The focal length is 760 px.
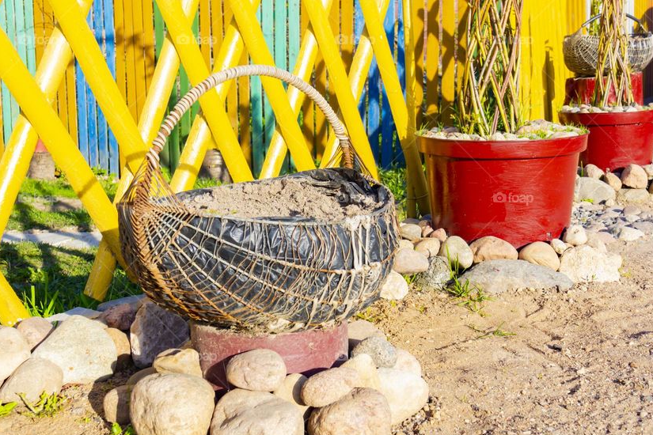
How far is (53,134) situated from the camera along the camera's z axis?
121 inches

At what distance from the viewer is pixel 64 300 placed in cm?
367

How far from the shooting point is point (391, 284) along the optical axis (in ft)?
12.0

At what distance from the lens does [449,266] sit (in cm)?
386

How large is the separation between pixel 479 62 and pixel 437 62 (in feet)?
4.32

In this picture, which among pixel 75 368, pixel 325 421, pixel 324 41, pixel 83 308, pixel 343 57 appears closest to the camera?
pixel 325 421

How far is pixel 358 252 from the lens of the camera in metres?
2.36

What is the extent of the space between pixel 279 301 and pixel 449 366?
89 centimetres

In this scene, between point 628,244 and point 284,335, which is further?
point 628,244

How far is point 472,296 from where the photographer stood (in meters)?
3.67

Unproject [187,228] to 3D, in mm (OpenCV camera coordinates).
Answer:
(-411, 32, 2246)

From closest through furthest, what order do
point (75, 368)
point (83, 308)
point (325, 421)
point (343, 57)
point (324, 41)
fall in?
1. point (325, 421)
2. point (75, 368)
3. point (83, 308)
4. point (324, 41)
5. point (343, 57)

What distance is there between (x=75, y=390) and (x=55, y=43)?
55.6 inches

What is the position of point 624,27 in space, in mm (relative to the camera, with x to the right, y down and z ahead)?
(2563, -1635, 6467)

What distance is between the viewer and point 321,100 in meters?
2.77

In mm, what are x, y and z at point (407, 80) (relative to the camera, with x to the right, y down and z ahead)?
(520, -885, 4876)

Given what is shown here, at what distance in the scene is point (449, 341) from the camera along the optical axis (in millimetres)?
3150

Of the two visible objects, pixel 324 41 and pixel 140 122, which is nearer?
pixel 140 122

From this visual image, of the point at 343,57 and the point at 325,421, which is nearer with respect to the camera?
the point at 325,421

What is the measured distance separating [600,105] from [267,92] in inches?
144

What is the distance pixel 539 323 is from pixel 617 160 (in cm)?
320

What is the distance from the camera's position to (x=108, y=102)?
320 cm

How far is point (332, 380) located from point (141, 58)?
18.8ft
